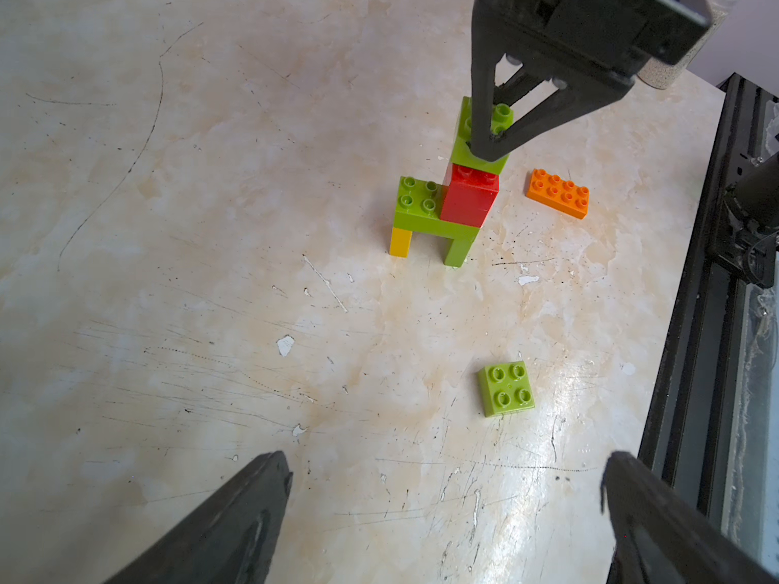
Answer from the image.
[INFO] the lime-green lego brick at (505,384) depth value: 24 cm
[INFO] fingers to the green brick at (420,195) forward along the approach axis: 19 cm
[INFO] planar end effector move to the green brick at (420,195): left by 1 cm; up by 3 cm
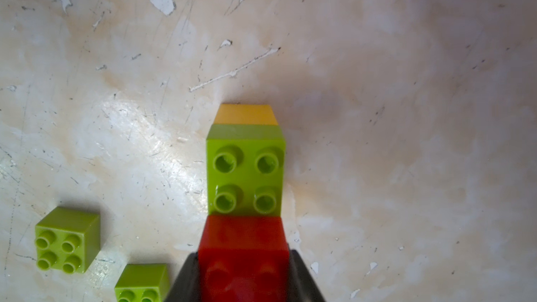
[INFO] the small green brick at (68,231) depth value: 15 cm
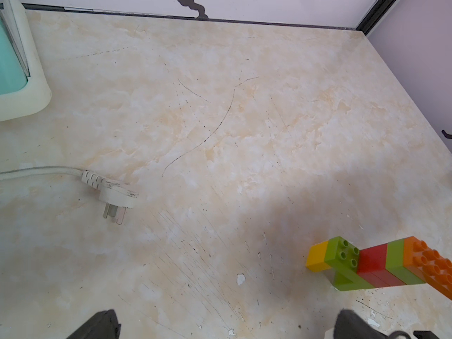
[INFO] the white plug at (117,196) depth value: 25 cm
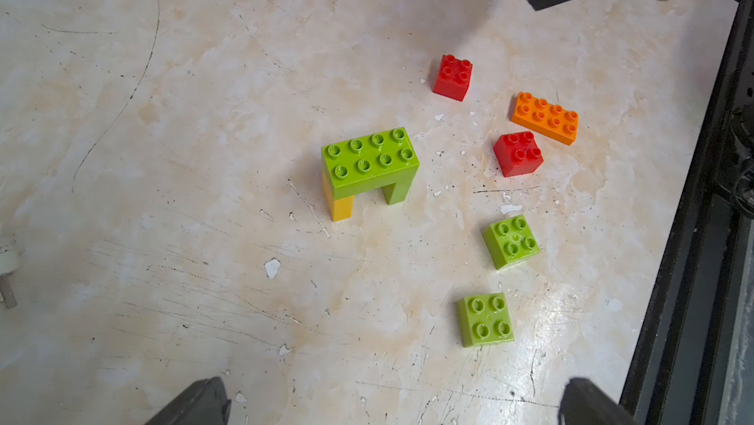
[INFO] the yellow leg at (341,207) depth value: 27 cm
